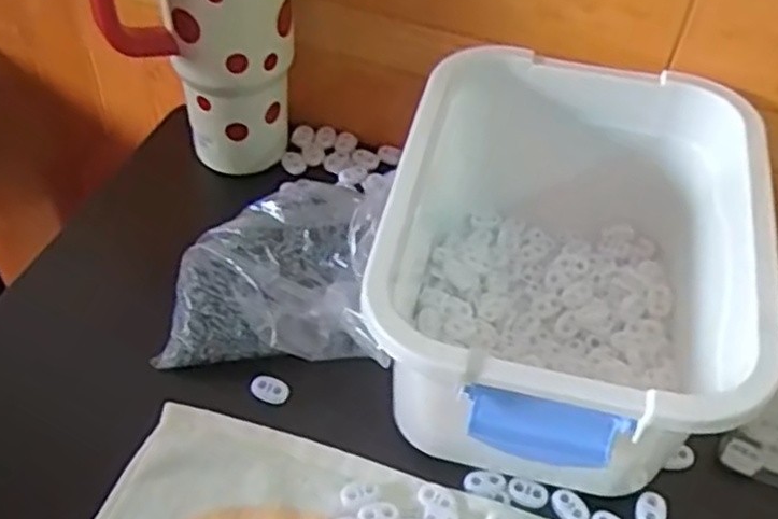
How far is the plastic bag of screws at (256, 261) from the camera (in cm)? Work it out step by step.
Edge pixels: (152, 362), (387, 362)
Actual size ≈ 14.2 cm
Apparent size = 387 − 152 = 235 px
Focal length ≈ 810 px
Distance from the camera = focal length × actual size ÷ apparent size = 810 × 14.2 ÷ 235 = 48.9 cm
